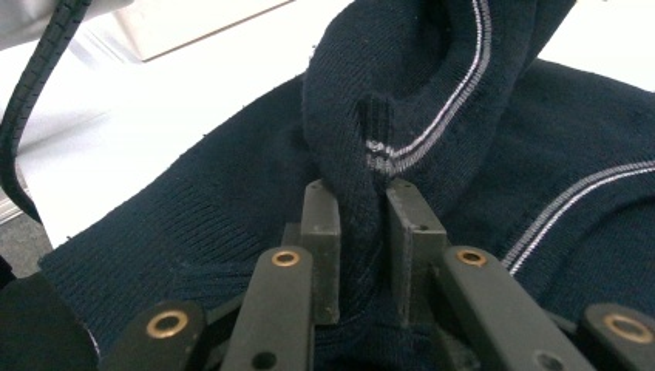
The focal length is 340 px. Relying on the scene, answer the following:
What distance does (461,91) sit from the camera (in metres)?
0.145

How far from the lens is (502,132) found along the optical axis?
0.206 metres

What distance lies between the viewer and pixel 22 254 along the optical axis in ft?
3.063

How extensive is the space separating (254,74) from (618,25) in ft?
1.190

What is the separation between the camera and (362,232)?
0.091 meters

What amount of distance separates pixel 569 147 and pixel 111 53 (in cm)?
39.4

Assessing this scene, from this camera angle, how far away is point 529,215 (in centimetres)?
16.9

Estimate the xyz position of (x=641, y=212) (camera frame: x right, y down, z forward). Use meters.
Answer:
(0.164, 0.014, 0.173)

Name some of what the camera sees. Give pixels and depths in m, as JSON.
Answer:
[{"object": "garment", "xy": [587, 132], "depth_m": 0.202}]

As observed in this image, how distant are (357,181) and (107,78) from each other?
30.8 cm

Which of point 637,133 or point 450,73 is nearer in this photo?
point 450,73

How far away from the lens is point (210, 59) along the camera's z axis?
0.318 meters

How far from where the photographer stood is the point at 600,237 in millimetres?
166

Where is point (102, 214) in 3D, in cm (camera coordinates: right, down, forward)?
(-14.0, 1.8, 20.8)

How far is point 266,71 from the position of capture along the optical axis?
302 mm

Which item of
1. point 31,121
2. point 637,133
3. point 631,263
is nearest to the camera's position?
point 631,263

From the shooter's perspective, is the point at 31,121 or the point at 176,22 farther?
the point at 176,22
